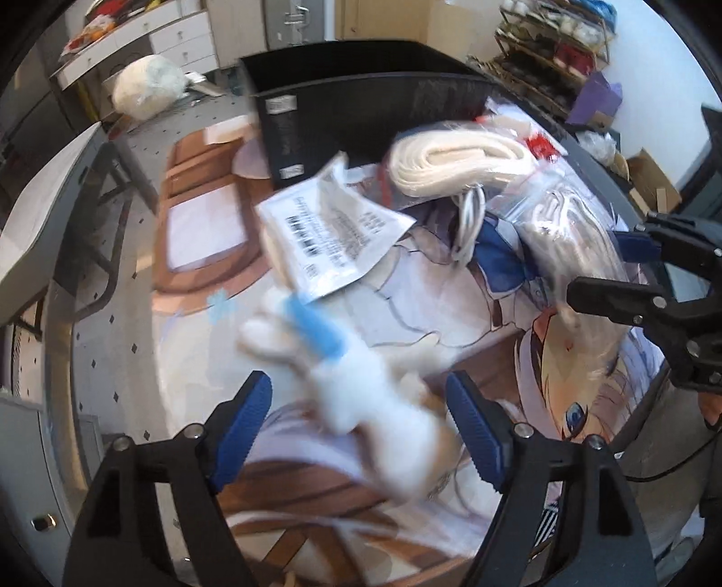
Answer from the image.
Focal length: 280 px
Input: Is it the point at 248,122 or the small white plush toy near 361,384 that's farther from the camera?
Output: point at 248,122
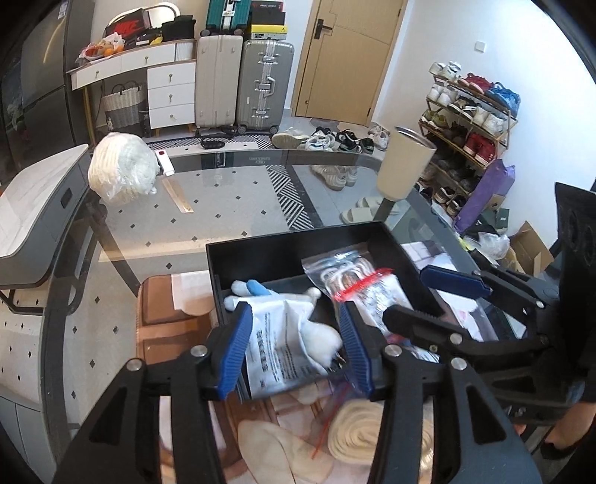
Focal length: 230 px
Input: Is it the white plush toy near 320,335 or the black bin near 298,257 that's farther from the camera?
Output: black bin
